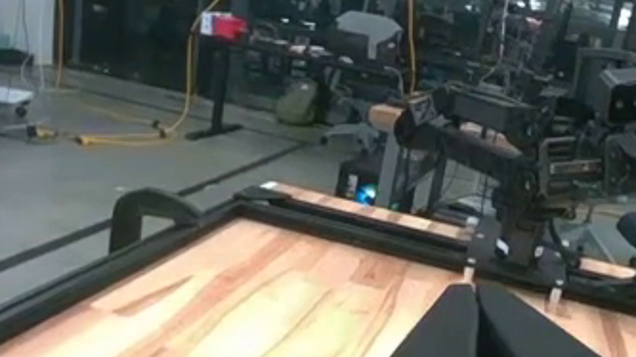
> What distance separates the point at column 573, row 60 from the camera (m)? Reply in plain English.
From the lens, the point at column 573, row 60 is about 0.67 m away.
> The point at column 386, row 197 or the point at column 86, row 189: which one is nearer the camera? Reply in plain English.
Of the point at column 386, row 197 and the point at column 86, row 189, the shallower in depth is the point at column 386, row 197.
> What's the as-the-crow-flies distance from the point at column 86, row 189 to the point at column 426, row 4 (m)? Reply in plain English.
The distance separating the point at column 86, row 189 and the point at column 426, row 4 is roughly 2.80 m.
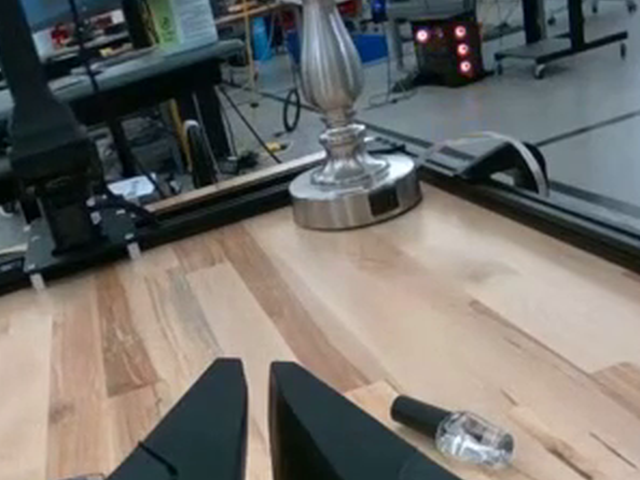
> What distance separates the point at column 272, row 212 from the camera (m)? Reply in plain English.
From the lens, the point at column 272, row 212 is about 0.77 m away.
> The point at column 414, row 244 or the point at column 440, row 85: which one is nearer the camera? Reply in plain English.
Of the point at column 414, row 244 and the point at column 440, row 85, the shallower in depth is the point at column 414, row 244.
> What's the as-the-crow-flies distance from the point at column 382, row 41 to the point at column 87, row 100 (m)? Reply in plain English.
The distance separating the point at column 382, row 41 and the point at column 87, row 100 is roughly 4.79 m.
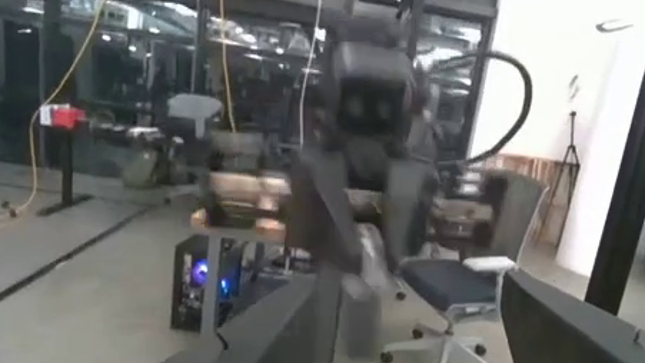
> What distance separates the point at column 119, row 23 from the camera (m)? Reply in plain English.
From the lens, the point at column 119, row 23 is about 4.62 m away.
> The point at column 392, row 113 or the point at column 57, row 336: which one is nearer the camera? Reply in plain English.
Of the point at column 392, row 113 and the point at column 57, row 336, the shallower in depth is the point at column 392, row 113.
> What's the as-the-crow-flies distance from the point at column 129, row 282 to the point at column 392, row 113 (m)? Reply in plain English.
The distance separating the point at column 129, row 282 and the point at column 392, row 113 is roughly 3.25 m.
